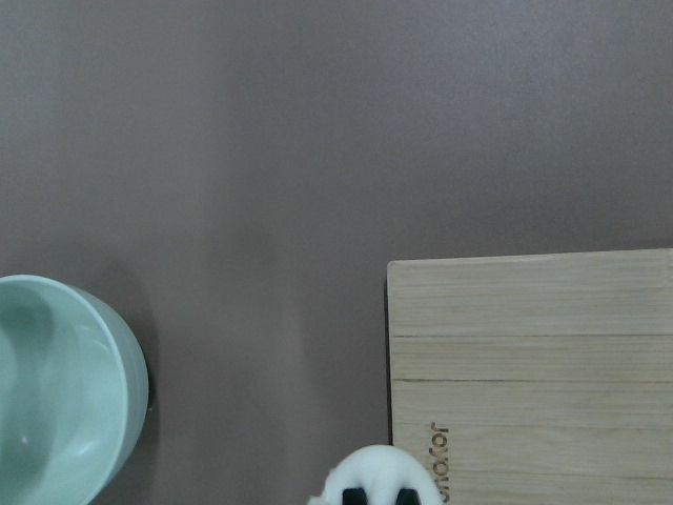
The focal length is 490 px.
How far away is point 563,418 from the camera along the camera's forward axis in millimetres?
248

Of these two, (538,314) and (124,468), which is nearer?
(538,314)

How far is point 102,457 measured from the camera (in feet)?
0.977

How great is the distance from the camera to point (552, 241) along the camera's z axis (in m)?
0.265

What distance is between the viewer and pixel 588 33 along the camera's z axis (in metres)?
0.271

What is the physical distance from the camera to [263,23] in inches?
12.38

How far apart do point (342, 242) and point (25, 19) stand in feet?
0.964

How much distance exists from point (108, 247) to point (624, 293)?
308mm

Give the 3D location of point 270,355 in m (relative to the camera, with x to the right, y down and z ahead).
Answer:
(-0.040, 0.063, 0.293)

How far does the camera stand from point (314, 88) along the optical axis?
0.993 ft

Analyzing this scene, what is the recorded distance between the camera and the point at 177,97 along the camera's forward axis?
32.3 cm

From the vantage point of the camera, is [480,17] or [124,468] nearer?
[480,17]

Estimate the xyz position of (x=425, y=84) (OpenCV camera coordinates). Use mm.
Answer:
(52, -98, 288)

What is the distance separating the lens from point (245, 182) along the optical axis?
0.307 meters

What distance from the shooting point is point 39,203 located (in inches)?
13.32

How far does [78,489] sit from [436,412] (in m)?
0.211

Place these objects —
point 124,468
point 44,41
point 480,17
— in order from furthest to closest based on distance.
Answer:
point 44,41 → point 124,468 → point 480,17

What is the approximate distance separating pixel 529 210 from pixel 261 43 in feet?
0.644

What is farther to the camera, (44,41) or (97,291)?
(44,41)

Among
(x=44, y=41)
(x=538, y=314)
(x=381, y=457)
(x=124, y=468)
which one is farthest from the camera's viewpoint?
(x=44, y=41)

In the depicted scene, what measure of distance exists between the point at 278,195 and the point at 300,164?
0.023 m

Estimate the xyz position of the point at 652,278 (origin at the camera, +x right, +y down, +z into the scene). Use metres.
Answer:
(0.159, 0.014, 0.245)
